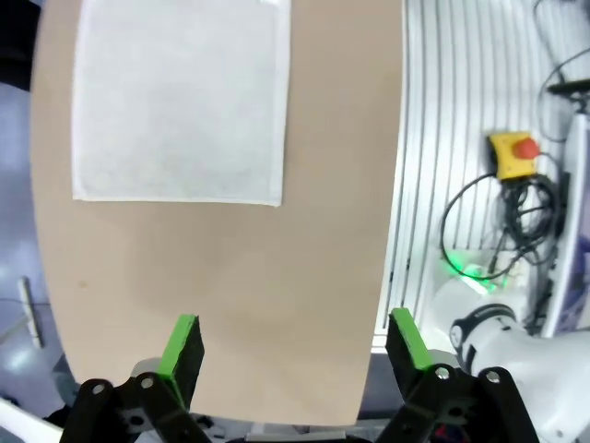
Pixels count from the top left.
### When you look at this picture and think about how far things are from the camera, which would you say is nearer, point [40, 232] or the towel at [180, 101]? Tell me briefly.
It looks like the towel at [180, 101] is nearer.

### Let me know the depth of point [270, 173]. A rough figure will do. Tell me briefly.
44 cm from the camera.

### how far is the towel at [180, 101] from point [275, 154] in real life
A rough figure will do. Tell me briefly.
15 cm

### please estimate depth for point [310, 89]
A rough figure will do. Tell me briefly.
Depth: 41 cm.

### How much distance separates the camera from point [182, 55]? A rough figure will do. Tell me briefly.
Approximately 40 cm.

